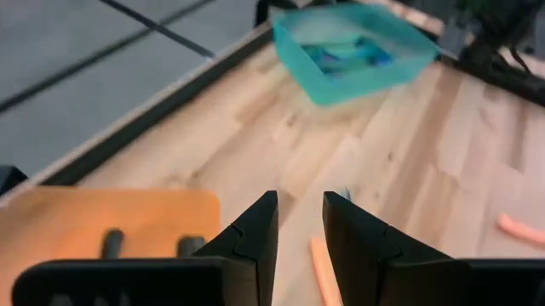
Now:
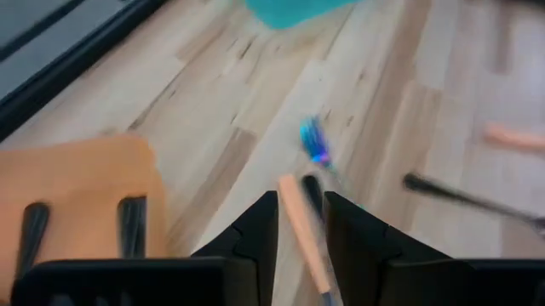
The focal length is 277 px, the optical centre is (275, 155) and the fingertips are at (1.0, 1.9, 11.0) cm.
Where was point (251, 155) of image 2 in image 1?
[290, 215]
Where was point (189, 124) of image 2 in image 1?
[241, 180]
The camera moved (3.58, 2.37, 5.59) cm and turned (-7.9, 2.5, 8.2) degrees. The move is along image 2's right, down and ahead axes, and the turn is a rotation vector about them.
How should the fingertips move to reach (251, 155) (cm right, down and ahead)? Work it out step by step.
Same point in image 1: (290, 215)
Lens distortion: small
With the camera's turn undone = (290, 215) rotated by (7.9, -2.5, -8.2) degrees = (283, 174)
Shift in x = 283 − 251 = 32 px
Pixels from centre = 283 − 275 = 8 px
Depth = (focal length × move right − pixels from centre × move ahead) / shift = (277 × 3.58 − 8 × 5.59) / 32 = (991.66 − 44.72) / 32 = 946.94 / 32 = 29.6 cm
Right of the camera = (x − centre x) × depth / focal length = (251 − 275) × 29.6 / 277 = -2.6 cm
Down from the camera = (y − centre y) × depth / focal length = (155 − 155) × 29.6 / 277 = 0.0 cm
From the fingertips = (right, down, depth) − fingertips = (-2.6, 0.0, 29.6) − (1.0, 1.9, 11.0) = (-3.6, -1.9, 18.6) cm
If I closed now, would that point be between the fingertips? no
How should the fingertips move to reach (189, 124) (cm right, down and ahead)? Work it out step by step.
Same point in image 1: (241, 180)
Lens distortion: small
With the camera's turn undone = (241, 180) rotated by (7.9, -2.5, -8.2) degrees = (230, 147)
Shift in x = 230 − 189 = 41 px
Pixels from centre = 230 − 275 = -45 px
Depth = (focal length × move right − pixels from centre × move ahead) / shift = (277 × 3.58 − (-45) × 5.59) / 41 = (991.66 − (-251.55)) / 41 = 1243.21 / 41 = 30.3 cm
Right of the camera = (x − centre x) × depth / focal length = (189 − 275) × 30.3 / 277 = -9.4 cm
Down from the camera = (y − centre y) × depth / focal length = (124 − 155) × 30.3 / 277 = -3.4 cm
From the fingertips = (right, down, depth) − fingertips = (-9.4, -3.4, 30.3) − (1.0, 1.9, 11.0) = (-10.4, -5.3, 19.3) cm
If I closed now, would that point be between the fingertips? no
